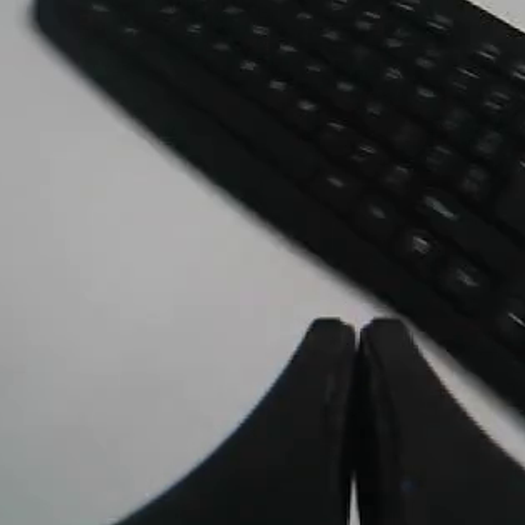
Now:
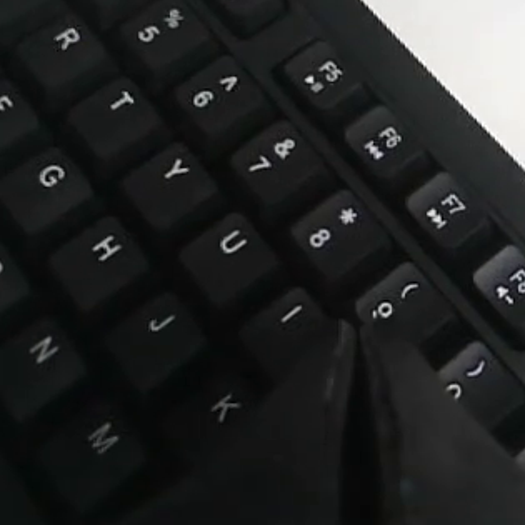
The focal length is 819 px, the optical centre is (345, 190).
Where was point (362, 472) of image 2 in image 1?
on the gripper
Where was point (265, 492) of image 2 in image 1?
on the gripper
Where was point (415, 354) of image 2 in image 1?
on the gripper
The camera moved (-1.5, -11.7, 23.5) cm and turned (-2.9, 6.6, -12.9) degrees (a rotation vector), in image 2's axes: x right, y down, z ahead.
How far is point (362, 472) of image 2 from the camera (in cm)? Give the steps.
In image 1: it moves with the camera, so can't triangulate
Depth by eye: about 10.4 cm
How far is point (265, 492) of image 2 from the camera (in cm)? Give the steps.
In image 1: it moves with the camera, so can't triangulate
Depth by eye: about 7.0 cm
